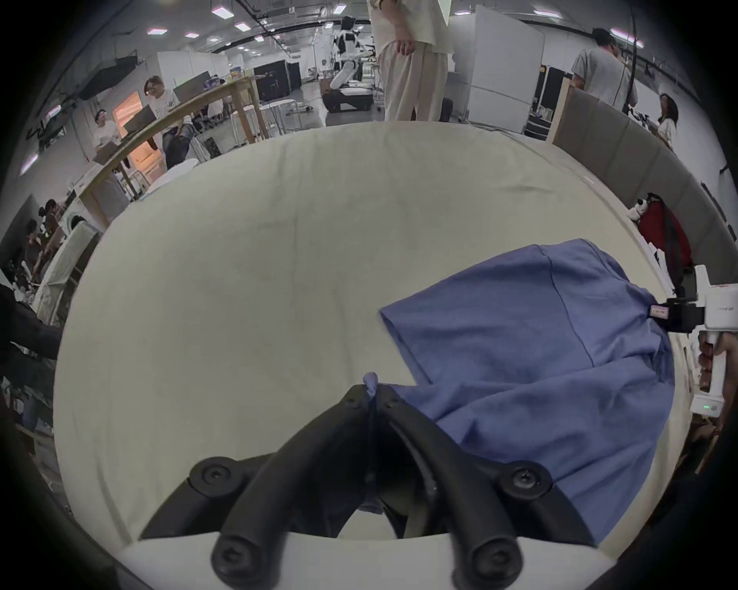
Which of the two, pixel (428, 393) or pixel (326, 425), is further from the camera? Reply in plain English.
Pixel (428, 393), by depth.
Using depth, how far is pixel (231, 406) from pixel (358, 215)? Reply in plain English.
That's roughly 25.6 cm.
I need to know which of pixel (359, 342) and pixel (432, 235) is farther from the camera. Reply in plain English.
I'd go with pixel (432, 235).
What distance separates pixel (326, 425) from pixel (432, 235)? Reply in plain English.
About 23.2 cm, straight-line.
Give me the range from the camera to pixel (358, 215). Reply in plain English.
About 27.0 cm from the camera.
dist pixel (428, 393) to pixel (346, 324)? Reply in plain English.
Around 9.0 cm, point to point.
